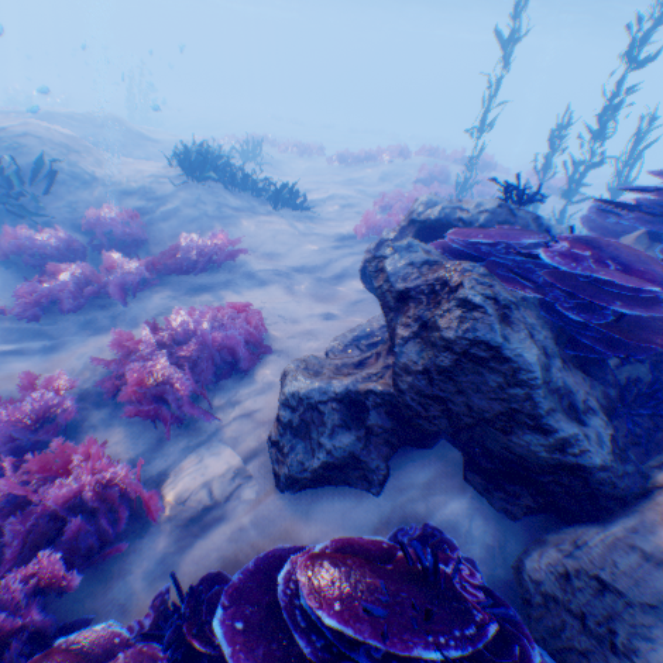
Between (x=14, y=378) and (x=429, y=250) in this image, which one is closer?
(x=429, y=250)

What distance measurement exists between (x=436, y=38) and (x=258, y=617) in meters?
88.1

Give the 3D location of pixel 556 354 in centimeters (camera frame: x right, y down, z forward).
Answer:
(177, 16, 382)

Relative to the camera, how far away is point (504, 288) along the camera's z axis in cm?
395

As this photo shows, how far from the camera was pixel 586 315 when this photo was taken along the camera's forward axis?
3.96 meters

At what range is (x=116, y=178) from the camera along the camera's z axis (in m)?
9.97

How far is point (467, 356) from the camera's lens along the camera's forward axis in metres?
3.49

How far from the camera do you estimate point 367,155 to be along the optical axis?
20.2m

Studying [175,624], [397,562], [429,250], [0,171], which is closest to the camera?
[397,562]

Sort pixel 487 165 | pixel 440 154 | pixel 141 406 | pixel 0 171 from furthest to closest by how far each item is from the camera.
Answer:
pixel 440 154
pixel 487 165
pixel 0 171
pixel 141 406

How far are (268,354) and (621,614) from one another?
4.34 metres

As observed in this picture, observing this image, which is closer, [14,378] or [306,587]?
[306,587]

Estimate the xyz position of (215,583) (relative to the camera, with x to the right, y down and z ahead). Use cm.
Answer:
(-91, 192, 356)

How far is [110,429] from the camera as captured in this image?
529cm

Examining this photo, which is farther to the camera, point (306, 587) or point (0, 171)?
point (0, 171)

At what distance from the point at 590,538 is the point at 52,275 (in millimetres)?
7734

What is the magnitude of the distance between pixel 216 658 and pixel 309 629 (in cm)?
99

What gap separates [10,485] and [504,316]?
4.38 meters

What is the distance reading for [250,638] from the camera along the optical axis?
2889 mm

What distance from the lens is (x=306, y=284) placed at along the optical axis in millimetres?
8555

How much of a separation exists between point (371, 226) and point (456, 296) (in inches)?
280

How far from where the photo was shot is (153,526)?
411 centimetres

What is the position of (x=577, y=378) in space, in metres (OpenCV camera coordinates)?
(1.94, 0.35, 3.85)
